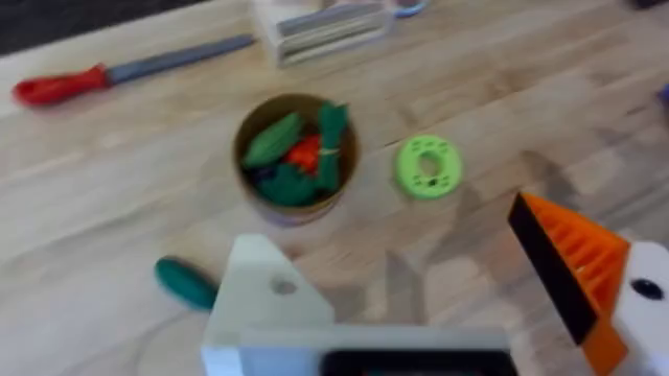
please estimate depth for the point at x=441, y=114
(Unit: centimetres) 56.2 centimetres.
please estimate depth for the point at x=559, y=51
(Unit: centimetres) 62.3 centimetres.
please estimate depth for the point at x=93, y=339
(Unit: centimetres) 41.9 centimetres.
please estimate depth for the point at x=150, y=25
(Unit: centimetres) 55.0 centimetres.
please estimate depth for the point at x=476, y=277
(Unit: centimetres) 49.3 centimetres.
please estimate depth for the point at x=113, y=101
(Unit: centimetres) 50.9 centimetres.
